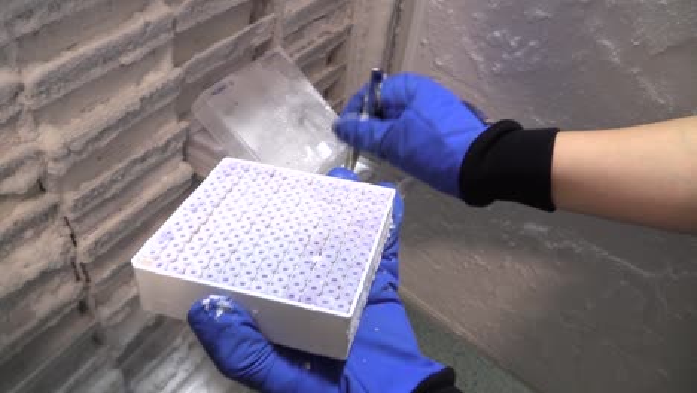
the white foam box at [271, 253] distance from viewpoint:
54.2 cm
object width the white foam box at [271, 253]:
15.2 cm
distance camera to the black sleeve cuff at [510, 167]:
61.3 cm
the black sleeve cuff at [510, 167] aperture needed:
6.9 cm
